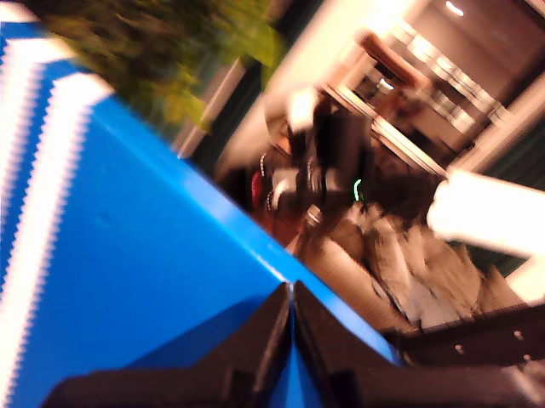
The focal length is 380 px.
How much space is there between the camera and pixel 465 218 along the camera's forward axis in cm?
38.6

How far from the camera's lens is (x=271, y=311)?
107mm

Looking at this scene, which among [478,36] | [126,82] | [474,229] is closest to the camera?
[474,229]

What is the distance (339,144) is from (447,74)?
217.7 cm

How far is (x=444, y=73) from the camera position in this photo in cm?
224.6

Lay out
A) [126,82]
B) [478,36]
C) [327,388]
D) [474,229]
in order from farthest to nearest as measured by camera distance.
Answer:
[478,36], [126,82], [474,229], [327,388]

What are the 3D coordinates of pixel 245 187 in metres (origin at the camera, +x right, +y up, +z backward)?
(-0.036, 0.024, -0.378)

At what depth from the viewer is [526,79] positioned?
2.095m

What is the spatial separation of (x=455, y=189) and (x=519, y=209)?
0.064m

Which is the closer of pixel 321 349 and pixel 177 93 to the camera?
pixel 321 349

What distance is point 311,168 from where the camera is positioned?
0.396 m

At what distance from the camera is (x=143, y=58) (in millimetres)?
553

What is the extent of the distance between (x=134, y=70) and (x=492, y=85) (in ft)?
7.155

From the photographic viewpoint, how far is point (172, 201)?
0.129m

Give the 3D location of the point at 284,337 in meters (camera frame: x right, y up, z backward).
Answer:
(0.001, -0.035, -0.106)

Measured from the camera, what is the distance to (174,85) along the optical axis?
2.097 feet

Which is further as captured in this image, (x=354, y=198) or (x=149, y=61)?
(x=149, y=61)

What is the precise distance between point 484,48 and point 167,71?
2.162 meters

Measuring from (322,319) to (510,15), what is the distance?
8.582 ft

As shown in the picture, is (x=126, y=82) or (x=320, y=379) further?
(x=126, y=82)

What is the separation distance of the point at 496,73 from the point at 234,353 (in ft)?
8.281

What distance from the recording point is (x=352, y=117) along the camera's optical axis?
0.390 metres

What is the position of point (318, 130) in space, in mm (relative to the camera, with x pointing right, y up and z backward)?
(37, 85, -402)
